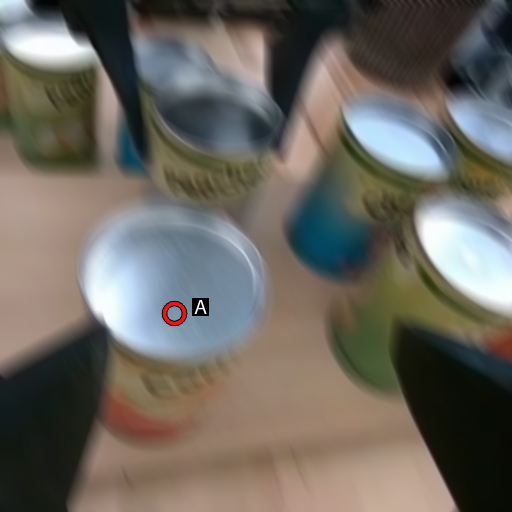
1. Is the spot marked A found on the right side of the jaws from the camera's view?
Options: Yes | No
No
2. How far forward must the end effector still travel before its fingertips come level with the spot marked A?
5 centimeters.
